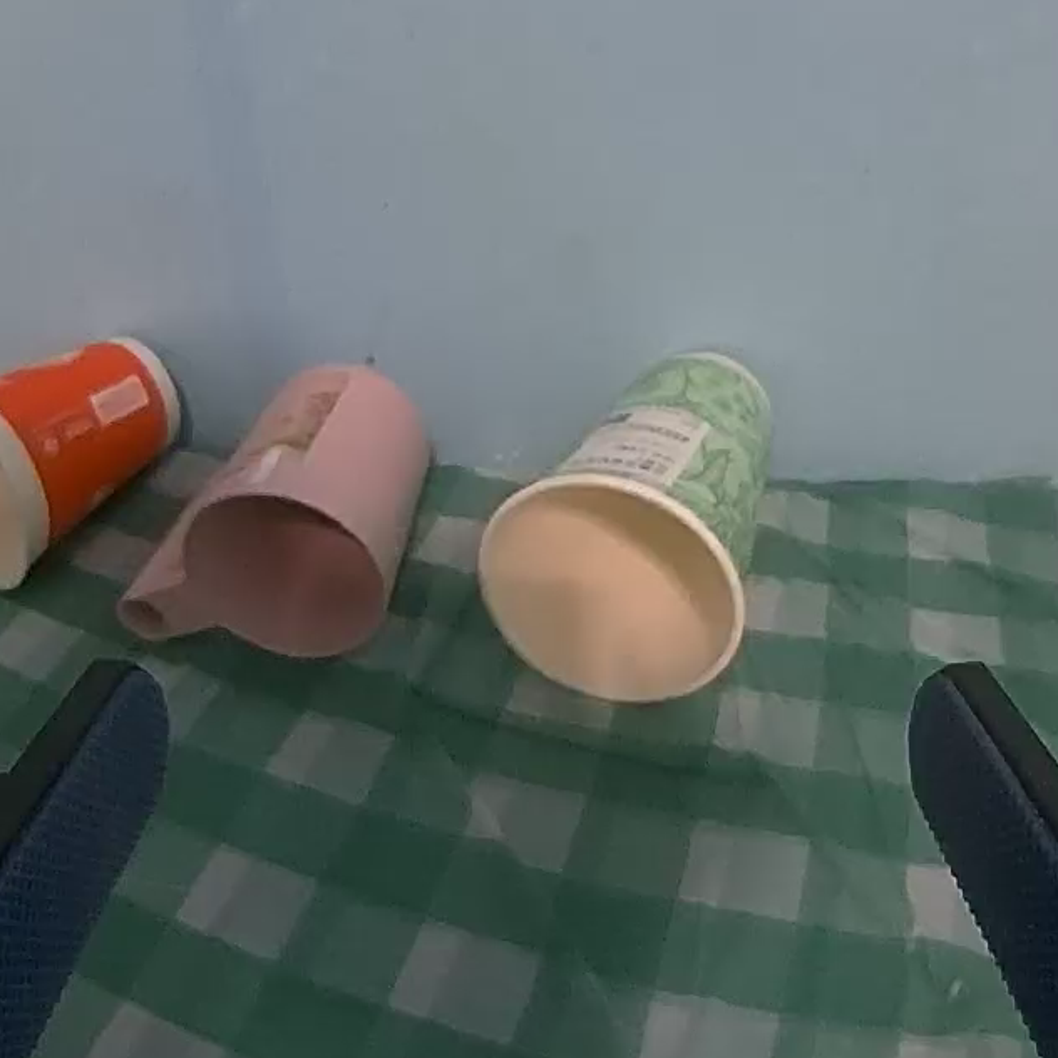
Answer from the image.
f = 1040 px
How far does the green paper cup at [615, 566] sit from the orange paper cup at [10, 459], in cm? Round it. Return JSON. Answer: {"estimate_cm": 23}
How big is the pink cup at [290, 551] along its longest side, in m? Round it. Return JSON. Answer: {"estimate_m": 0.11}
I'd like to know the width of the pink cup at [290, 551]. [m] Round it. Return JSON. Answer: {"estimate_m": 0.07}
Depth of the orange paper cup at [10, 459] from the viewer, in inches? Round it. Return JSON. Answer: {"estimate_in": 14}
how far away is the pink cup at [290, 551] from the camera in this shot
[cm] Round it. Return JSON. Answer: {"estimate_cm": 38}
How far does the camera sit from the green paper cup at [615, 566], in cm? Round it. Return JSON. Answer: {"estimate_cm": 38}
